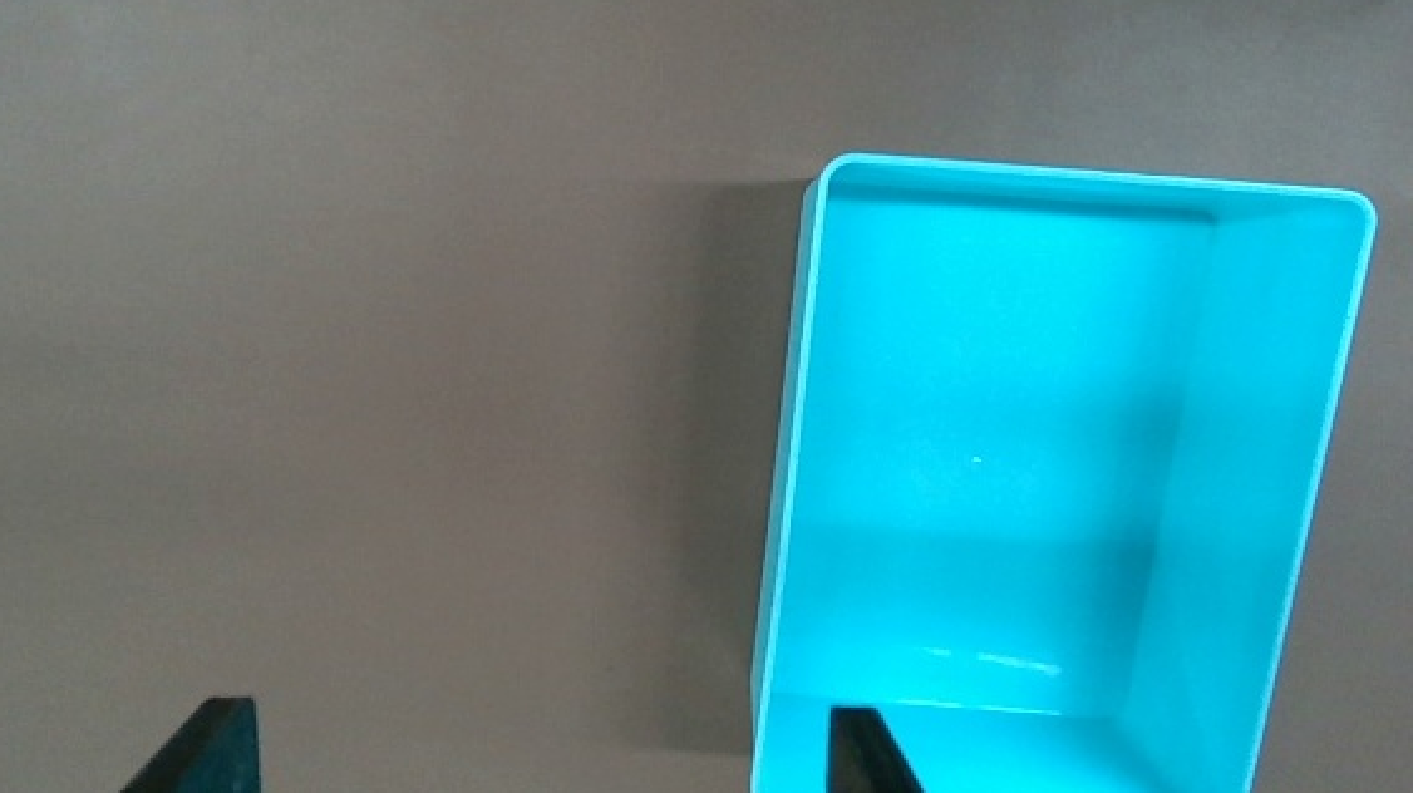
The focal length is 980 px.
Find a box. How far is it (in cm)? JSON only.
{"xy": [1261, 493], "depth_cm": 48.0}
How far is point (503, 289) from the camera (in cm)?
53.5
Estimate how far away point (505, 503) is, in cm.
55.6
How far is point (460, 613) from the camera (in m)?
0.570
